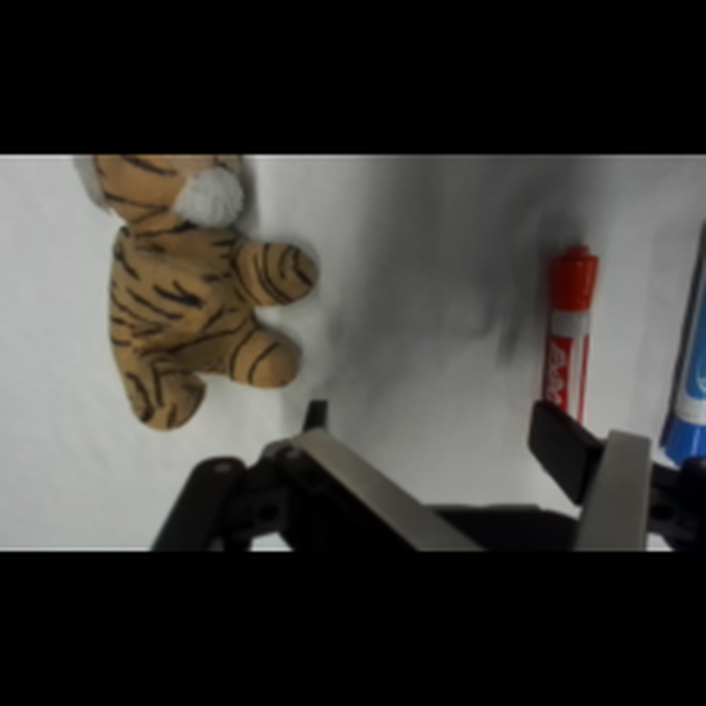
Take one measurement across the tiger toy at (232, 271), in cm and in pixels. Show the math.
Physical span ~ 8.4 cm
Endpoints: (112, 295), (307, 257)
Apparent span = sqrt((307 - 112)**2 + (295 - 257)**2) = 199 px
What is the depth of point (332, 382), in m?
0.225
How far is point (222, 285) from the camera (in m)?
0.146
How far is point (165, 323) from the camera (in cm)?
15.2
